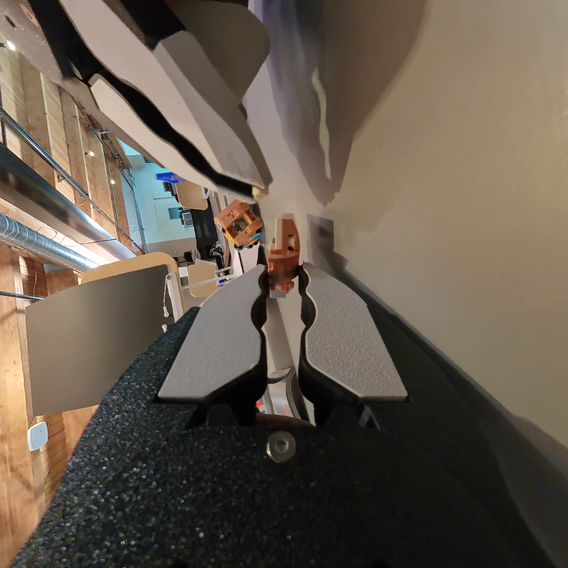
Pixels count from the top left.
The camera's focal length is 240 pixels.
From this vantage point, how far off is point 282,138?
approx. 16.6 centimeters

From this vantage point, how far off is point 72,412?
approx. 369.2 centimeters

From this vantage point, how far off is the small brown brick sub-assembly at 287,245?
approx. 12.4 centimeters

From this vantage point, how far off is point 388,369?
approx. 7.0 centimeters

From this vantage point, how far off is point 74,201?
approx. 482.7 centimeters

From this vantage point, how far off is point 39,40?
approx. 9.9 centimeters

